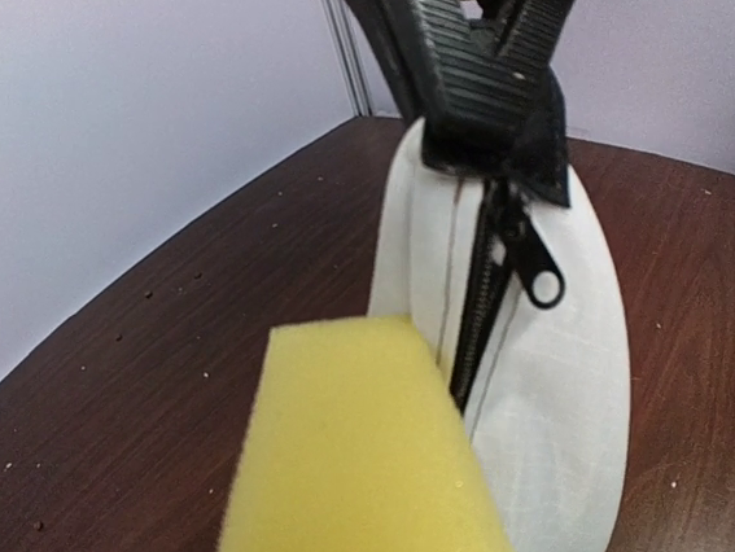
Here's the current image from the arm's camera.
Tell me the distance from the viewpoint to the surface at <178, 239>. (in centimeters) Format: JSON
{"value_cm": 56.9}
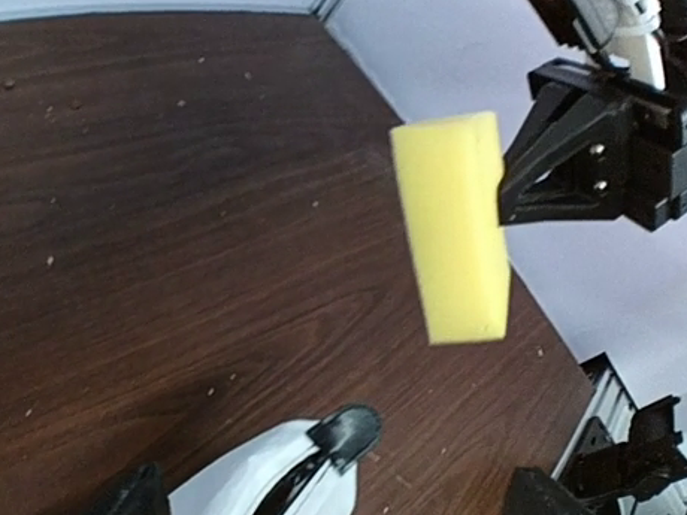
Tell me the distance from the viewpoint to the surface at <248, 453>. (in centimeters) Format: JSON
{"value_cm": 24.4}
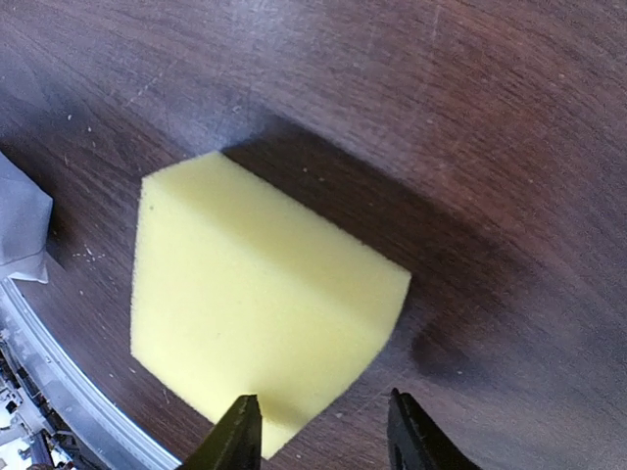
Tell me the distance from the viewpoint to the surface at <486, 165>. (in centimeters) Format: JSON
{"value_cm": 7.3}
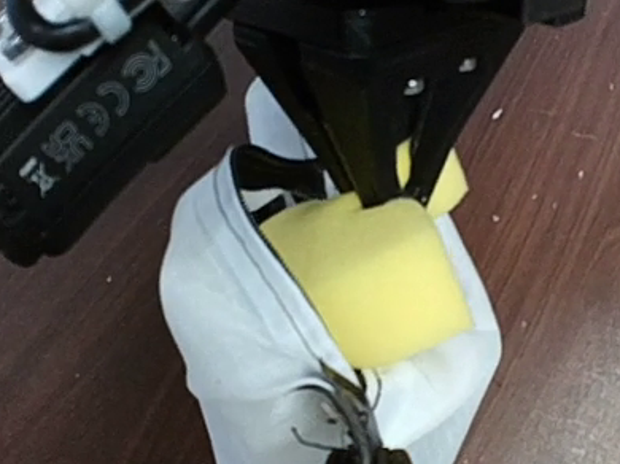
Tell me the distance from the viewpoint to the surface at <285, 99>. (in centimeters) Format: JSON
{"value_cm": 14.3}
